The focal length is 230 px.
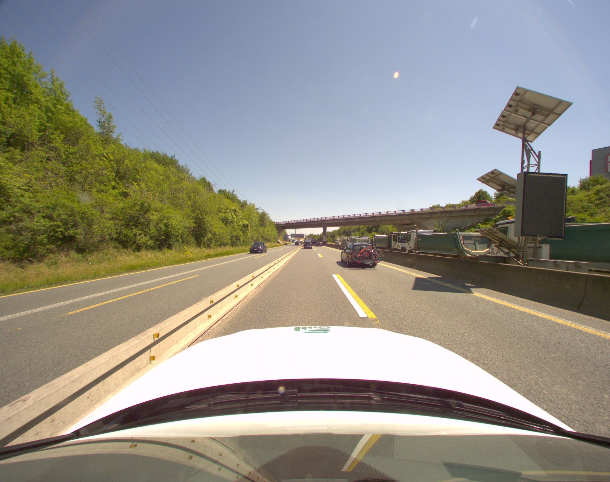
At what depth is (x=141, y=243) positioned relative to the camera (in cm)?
1740

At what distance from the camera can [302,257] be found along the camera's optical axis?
2196 cm

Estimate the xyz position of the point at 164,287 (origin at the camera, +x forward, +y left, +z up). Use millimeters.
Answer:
(7833, 4974, -1604)

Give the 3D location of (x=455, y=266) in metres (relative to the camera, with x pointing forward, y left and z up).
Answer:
(9.37, -6.01, -1.08)

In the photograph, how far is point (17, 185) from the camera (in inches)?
438

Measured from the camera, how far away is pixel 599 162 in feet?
184

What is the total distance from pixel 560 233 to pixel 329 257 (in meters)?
15.7

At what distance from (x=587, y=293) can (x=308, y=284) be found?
22.2ft

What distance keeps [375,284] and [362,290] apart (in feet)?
3.72

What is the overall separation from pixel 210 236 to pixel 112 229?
45.2 feet

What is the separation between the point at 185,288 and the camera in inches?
296

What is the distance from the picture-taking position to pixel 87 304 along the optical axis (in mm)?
5707

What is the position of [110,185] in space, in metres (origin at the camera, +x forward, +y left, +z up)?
(21.90, 19.09, 5.12)

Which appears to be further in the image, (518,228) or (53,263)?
(53,263)

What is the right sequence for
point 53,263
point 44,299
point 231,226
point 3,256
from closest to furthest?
point 44,299 → point 3,256 → point 53,263 → point 231,226

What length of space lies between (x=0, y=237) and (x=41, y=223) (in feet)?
5.48

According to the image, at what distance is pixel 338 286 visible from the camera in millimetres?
7586

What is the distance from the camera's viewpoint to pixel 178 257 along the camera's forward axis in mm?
19841

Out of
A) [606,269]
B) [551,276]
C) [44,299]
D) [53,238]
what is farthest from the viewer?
[53,238]

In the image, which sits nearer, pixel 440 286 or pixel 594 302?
pixel 594 302

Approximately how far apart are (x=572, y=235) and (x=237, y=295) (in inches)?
455

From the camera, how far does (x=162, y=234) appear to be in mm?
19685

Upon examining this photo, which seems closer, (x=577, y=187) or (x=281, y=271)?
(x=281, y=271)
